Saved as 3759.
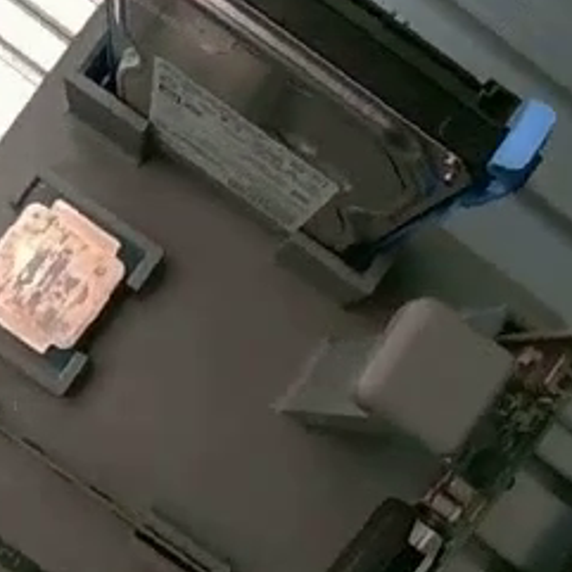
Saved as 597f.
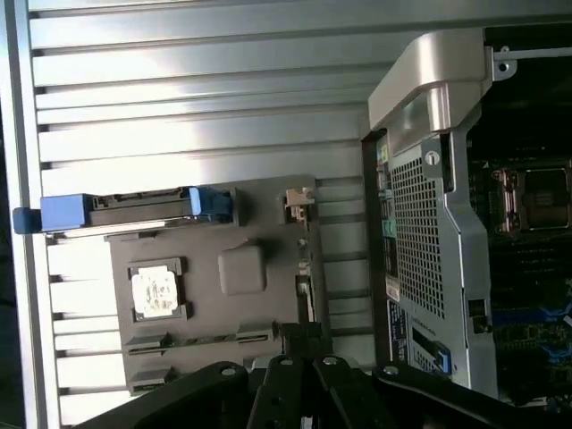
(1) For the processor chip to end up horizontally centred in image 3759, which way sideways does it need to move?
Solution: Right
